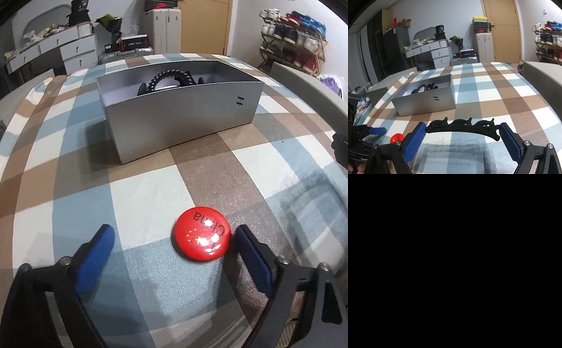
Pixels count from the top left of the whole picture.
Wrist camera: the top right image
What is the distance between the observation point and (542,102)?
17.4cm

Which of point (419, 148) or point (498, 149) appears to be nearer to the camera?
point (498, 149)

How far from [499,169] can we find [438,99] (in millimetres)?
196

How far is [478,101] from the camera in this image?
0.809 ft

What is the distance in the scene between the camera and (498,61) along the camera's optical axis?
210.6 cm

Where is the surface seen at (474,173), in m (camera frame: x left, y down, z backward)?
(-0.025, 0.123, -0.090)

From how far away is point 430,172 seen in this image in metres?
0.10

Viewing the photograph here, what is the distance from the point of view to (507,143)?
0.07 meters

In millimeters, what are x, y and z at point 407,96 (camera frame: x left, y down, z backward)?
(122, 22, -220)

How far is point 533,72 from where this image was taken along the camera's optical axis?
30.8 cm

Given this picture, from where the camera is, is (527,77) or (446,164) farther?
(527,77)

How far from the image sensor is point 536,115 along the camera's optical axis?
0.15m

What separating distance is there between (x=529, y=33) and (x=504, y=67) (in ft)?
6.55

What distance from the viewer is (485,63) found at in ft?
1.95

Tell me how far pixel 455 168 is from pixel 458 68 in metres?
0.55

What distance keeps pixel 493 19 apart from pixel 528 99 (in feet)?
7.48

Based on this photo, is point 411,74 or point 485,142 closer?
point 485,142

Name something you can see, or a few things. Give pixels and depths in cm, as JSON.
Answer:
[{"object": "black ornate hair clip", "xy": [461, 125], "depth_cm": 10.4}]
